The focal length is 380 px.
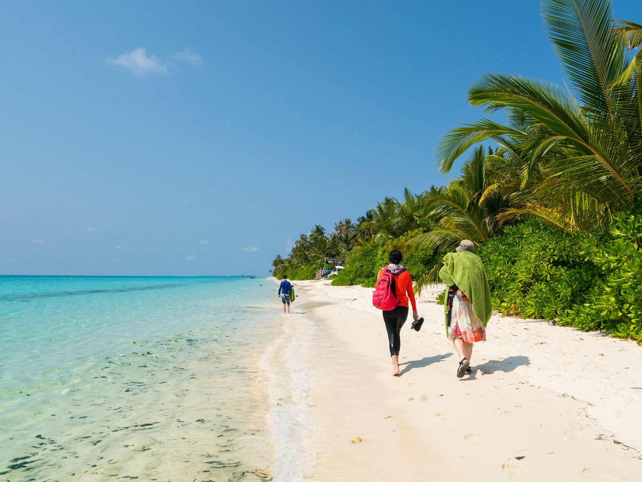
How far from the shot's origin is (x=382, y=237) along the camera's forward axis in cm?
2918

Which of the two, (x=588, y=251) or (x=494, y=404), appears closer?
(x=494, y=404)

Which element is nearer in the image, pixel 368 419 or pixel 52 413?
pixel 368 419

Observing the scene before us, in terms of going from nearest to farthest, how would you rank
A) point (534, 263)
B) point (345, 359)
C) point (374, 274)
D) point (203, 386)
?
1. point (203, 386)
2. point (345, 359)
3. point (534, 263)
4. point (374, 274)

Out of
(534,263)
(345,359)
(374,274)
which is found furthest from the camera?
(374,274)

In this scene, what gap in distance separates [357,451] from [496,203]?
1287 cm

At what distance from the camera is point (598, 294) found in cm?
669

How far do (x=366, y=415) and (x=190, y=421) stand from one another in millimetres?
2147

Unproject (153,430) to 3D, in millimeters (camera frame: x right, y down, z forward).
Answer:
(-1930, 2193, 4413)

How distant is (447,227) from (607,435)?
498 inches

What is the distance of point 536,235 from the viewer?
9.64 m

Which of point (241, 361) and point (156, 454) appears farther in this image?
point (241, 361)

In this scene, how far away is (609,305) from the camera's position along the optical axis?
616cm

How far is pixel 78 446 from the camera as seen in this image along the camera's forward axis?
413 centimetres

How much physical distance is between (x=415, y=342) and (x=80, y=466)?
5899mm

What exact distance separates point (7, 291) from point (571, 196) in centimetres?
6027

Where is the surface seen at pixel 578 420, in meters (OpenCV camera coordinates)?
(2.44, 1.70, 3.54)

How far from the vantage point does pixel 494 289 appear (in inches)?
434

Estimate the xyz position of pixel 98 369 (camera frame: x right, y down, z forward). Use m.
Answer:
(-4.36, 2.52, 7.52)

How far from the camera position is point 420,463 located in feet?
10.2

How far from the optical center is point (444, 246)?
1550 cm

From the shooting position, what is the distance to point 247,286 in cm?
7075

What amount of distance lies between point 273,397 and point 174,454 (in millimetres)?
1819
